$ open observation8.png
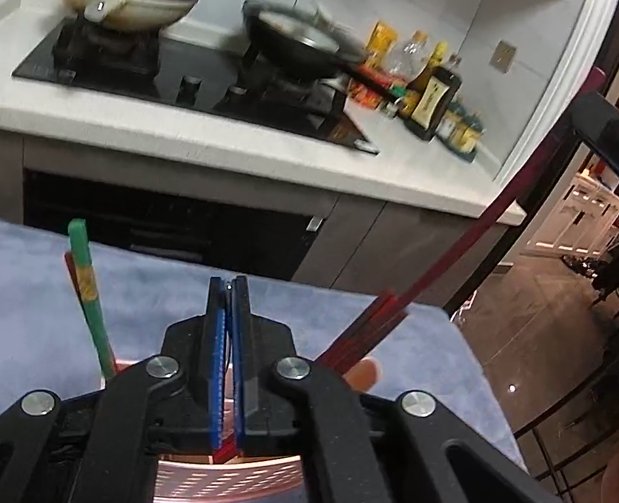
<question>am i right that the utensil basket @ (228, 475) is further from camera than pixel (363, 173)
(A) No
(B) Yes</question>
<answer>(A) No</answer>
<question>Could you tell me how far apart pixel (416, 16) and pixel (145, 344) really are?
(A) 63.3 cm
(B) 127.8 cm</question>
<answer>(B) 127.8 cm</answer>
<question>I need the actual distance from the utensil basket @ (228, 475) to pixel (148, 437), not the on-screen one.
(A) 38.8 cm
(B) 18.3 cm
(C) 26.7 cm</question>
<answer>(B) 18.3 cm</answer>
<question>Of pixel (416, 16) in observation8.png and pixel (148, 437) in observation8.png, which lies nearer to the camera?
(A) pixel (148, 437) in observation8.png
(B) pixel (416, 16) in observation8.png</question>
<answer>(A) pixel (148, 437) in observation8.png</answer>
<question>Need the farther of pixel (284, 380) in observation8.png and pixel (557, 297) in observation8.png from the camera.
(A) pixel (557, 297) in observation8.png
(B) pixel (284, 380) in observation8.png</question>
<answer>(A) pixel (557, 297) in observation8.png</answer>
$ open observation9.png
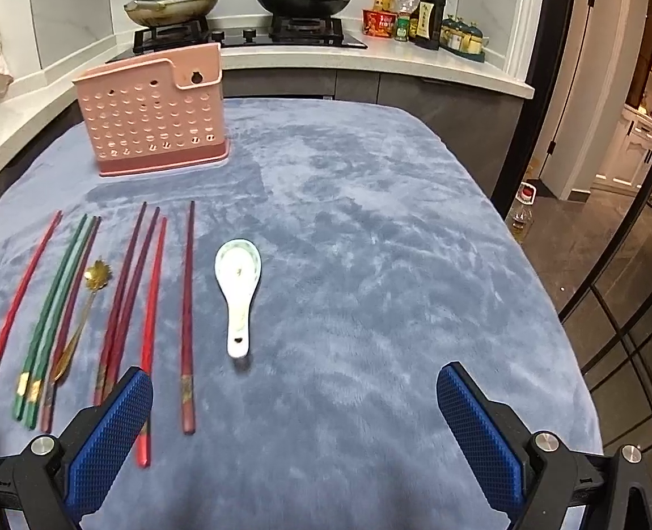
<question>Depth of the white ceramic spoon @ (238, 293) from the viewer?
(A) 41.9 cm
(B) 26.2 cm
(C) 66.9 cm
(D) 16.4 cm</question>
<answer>(B) 26.2 cm</answer>
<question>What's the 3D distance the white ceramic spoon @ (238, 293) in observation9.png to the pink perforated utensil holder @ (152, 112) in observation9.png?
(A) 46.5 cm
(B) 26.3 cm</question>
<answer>(B) 26.3 cm</answer>
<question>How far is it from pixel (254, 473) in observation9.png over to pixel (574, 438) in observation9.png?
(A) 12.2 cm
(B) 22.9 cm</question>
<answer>(B) 22.9 cm</answer>
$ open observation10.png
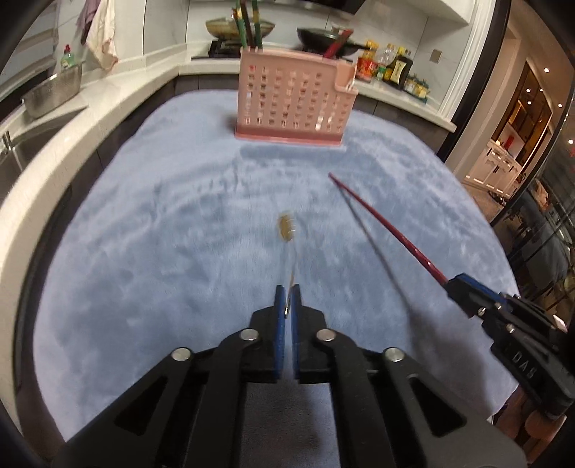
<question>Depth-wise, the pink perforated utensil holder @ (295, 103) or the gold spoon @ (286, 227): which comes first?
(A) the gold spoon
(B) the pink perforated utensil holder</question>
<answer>(A) the gold spoon</answer>
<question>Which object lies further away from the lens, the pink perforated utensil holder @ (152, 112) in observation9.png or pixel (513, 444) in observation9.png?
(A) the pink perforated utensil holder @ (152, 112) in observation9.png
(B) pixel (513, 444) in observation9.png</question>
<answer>(A) the pink perforated utensil holder @ (152, 112) in observation9.png</answer>
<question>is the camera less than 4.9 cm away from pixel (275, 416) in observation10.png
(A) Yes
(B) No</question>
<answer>(B) No</answer>
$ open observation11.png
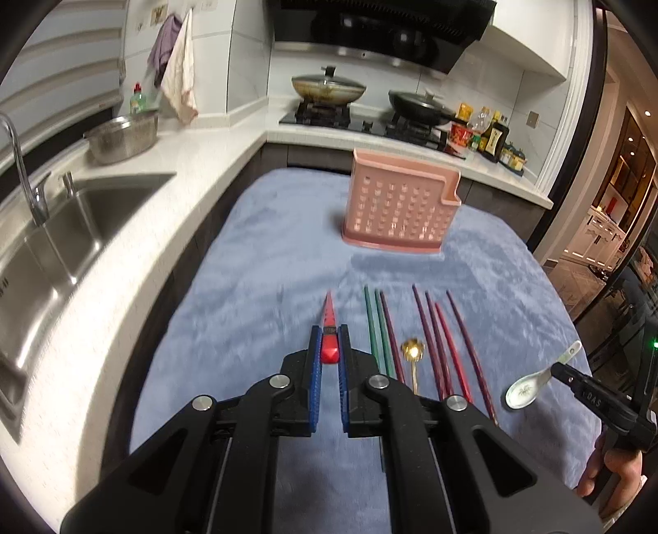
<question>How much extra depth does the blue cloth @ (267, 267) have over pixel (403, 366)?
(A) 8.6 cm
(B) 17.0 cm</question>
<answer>(A) 8.6 cm</answer>
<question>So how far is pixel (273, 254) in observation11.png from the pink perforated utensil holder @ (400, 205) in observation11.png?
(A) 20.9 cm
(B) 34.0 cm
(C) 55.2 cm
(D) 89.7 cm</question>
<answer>(A) 20.9 cm</answer>
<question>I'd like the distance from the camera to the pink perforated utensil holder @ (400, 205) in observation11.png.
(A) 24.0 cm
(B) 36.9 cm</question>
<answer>(B) 36.9 cm</answer>
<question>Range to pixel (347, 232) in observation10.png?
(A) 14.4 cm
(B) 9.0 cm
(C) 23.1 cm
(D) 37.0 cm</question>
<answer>(C) 23.1 cm</answer>
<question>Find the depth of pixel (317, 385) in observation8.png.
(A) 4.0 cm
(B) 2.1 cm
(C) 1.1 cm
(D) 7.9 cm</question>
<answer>(D) 7.9 cm</answer>
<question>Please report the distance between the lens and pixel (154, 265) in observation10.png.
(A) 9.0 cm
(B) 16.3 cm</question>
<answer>(B) 16.3 cm</answer>
